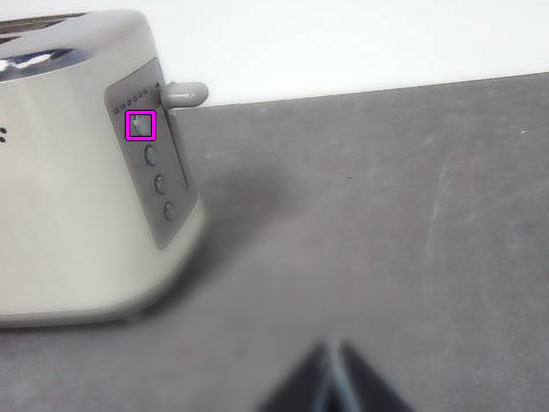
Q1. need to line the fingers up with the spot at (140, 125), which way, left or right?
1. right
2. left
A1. 2

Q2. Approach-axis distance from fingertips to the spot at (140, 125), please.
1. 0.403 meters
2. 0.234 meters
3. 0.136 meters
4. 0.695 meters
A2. 2

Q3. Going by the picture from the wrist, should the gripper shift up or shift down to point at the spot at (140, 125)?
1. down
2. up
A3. 2

